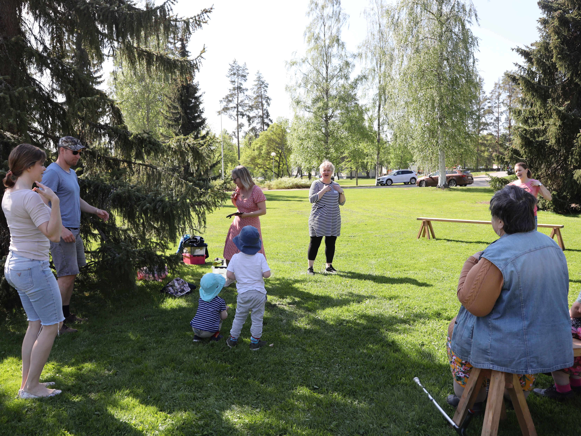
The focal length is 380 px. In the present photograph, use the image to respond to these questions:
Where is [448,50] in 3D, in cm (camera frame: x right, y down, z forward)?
(998, -1057, 2358)

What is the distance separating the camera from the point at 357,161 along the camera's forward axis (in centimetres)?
3851

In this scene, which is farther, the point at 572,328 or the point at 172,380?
the point at 172,380

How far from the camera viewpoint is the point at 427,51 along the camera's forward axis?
2348 centimetres

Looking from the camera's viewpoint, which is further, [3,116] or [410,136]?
[410,136]

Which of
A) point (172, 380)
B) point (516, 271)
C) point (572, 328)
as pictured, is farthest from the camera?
point (172, 380)

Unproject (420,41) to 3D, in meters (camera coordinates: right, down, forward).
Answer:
(8.35, -11.26, 24.01)

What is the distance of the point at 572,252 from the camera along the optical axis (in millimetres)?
8363

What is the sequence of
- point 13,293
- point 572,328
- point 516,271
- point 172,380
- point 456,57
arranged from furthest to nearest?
point 456,57
point 13,293
point 172,380
point 572,328
point 516,271

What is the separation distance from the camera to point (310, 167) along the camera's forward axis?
1314 inches

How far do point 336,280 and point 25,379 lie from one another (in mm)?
4503

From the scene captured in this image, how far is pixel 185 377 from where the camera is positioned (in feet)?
11.4

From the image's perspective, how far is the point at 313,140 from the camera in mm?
32046

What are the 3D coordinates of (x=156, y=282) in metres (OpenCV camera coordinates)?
(-2.27, 1.09, 6.54)

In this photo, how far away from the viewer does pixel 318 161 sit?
32.8 metres

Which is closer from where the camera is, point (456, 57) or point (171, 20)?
point (171, 20)

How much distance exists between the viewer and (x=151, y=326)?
4741mm

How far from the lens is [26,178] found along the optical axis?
304 centimetres

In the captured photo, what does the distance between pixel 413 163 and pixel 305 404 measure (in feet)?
92.8

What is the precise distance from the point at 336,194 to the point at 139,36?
157 inches

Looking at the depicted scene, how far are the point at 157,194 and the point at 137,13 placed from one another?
269 centimetres

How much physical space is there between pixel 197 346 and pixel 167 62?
15.8 feet

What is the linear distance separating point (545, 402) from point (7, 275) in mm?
4299
